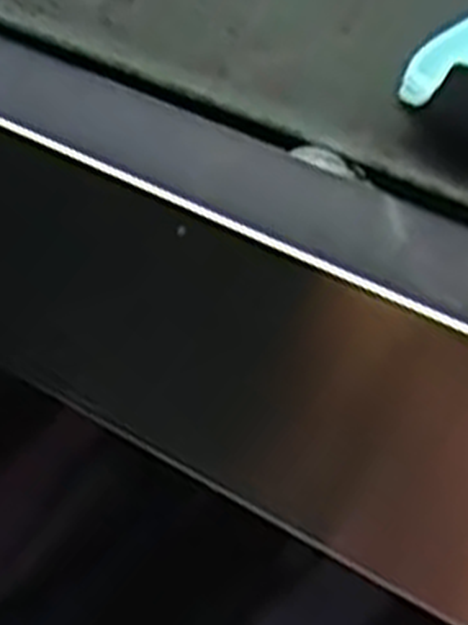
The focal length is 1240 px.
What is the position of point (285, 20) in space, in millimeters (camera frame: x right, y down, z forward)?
(17, -100, 429)

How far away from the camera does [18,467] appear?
0.830 m

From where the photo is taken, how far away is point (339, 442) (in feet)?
2.269

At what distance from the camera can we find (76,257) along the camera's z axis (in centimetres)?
65.7

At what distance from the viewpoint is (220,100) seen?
383 millimetres

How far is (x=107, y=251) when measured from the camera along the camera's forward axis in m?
0.658

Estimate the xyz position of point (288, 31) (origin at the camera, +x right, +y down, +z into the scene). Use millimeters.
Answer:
(18, -95, 423)

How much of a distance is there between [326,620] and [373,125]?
448 mm

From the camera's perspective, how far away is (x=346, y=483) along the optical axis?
68.3 cm

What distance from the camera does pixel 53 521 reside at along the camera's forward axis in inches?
31.18

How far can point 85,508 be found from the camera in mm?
795

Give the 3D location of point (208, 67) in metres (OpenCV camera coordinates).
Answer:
(-0.008, -0.078, 0.397)

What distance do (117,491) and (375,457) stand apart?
20.3cm

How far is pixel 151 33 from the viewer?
0.415 metres
